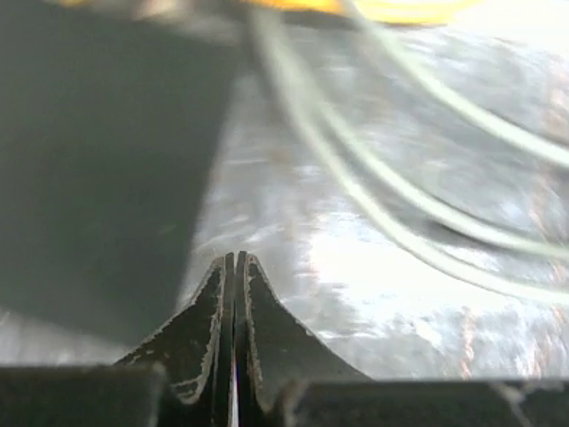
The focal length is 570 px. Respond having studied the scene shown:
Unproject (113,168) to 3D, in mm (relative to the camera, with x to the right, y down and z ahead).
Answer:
(-59, -16, 190)

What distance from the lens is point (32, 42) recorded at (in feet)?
0.591

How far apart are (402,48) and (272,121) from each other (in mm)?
49

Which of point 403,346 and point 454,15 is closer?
point 454,15

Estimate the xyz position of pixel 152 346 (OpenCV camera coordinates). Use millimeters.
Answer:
(-21, 21, 87)

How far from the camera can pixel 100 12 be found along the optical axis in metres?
0.181

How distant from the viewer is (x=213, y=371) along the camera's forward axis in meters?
0.079

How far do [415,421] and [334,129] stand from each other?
162 millimetres

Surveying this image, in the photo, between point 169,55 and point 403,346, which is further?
point 403,346

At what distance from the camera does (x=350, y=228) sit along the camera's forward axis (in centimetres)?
20.1

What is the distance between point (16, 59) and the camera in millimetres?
181

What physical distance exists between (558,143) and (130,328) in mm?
163

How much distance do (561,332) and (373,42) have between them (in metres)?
0.125

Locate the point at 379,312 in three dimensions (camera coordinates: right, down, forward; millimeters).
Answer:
(34, 35, 207)

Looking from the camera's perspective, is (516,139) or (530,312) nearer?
(516,139)

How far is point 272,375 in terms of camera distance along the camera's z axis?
3.00 inches

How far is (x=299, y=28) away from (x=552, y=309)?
13.4cm

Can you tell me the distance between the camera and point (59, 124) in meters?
0.186

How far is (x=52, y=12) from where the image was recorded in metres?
0.179

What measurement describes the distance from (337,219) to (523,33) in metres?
0.087

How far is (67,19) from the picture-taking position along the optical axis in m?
0.180
